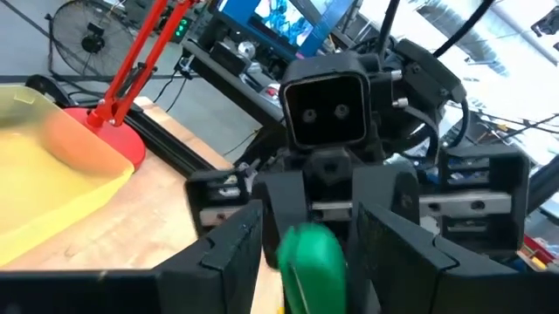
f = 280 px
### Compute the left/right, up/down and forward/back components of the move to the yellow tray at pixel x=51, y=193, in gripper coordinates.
left by 30.4 centimetres, down by 10.5 centimetres, forward by 22.2 centimetres

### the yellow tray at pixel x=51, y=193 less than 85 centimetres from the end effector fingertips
yes

